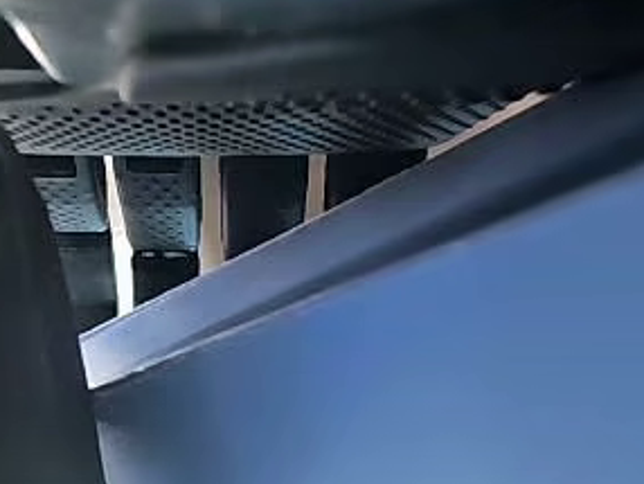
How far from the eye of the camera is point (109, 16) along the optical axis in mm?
52

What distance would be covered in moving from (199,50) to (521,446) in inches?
1.61

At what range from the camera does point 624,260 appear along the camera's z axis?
4.7 centimetres

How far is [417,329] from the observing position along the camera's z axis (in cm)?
5.6

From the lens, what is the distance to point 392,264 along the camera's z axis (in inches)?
2.19

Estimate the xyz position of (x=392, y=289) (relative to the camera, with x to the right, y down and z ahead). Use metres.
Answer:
(0.006, 0.004, 0.056)

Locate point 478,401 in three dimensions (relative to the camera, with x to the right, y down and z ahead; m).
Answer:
(0.013, 0.013, 0.055)

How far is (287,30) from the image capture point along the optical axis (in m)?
0.06

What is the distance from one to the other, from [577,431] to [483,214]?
0.058 ft

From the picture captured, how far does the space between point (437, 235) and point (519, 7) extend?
0.69 inches

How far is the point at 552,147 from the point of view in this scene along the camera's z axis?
0.06 m

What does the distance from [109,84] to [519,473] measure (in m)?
0.05

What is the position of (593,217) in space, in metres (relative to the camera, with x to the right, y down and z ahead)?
(0.017, -0.001, 0.048)

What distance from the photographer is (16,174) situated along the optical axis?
0.06 m

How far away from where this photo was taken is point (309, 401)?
0.07 m

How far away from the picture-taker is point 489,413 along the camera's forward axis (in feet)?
0.18
